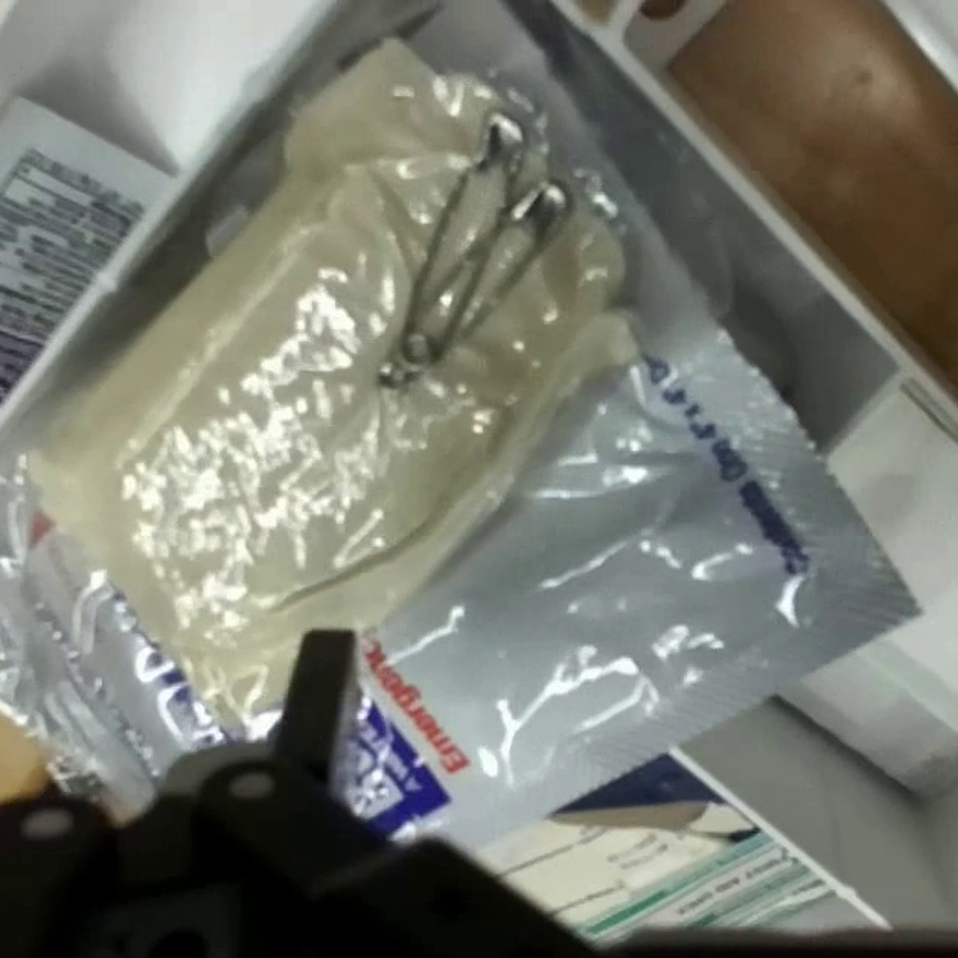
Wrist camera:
* **grip width for the beige roll (cm):** 5.5
* **length (the beige roll) (cm):** 9.6
